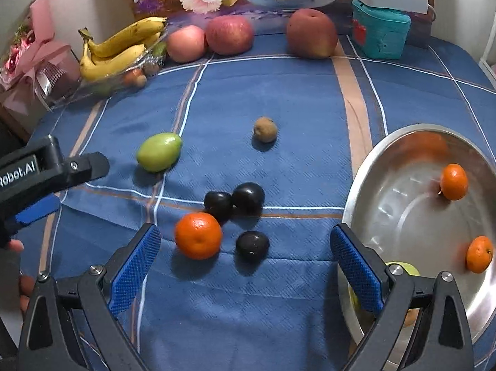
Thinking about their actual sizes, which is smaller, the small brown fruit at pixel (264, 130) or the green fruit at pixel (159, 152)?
The small brown fruit

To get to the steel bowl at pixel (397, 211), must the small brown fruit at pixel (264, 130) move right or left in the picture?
Right

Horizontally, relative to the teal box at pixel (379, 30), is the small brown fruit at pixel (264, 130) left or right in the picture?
Left

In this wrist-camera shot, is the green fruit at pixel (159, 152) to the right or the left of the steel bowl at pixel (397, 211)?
Left

